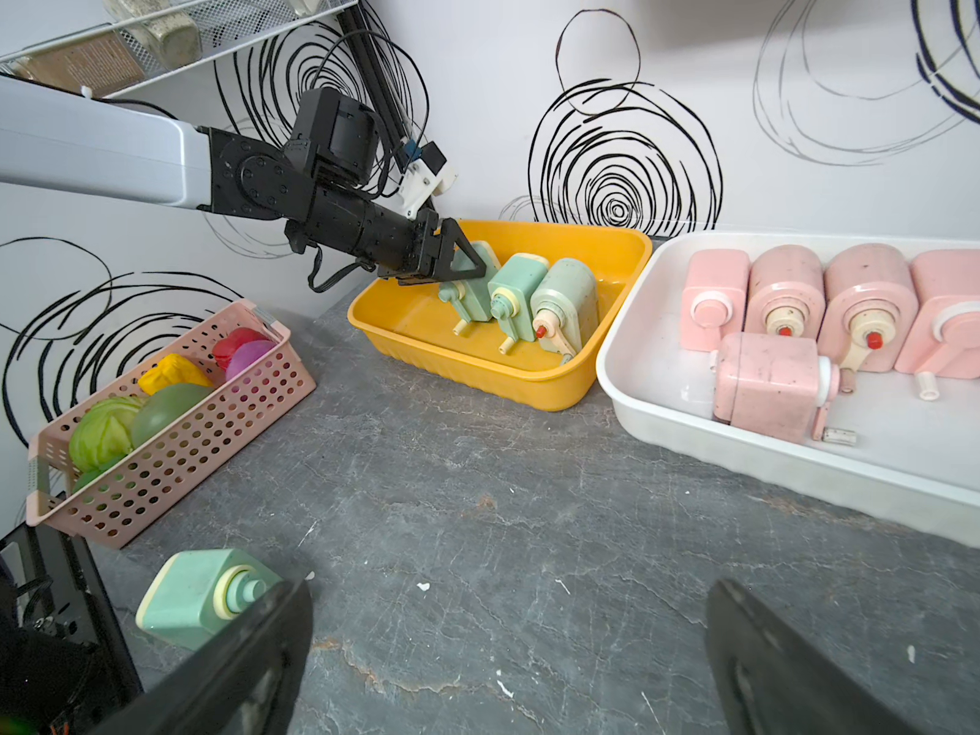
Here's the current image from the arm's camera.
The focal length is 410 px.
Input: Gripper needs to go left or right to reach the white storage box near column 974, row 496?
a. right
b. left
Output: a.
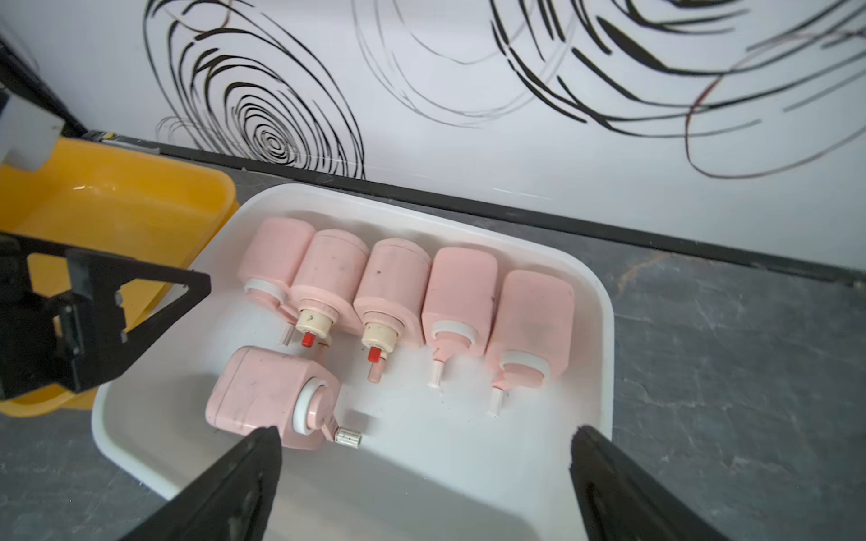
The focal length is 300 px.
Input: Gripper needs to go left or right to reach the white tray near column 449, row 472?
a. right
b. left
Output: a.
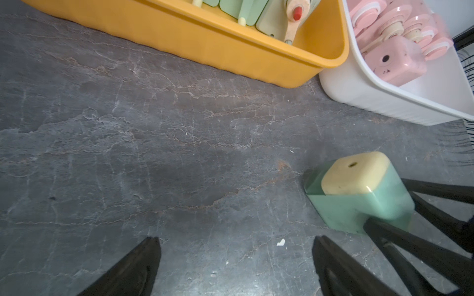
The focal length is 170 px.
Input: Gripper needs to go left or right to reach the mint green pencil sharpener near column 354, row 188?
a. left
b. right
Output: b.
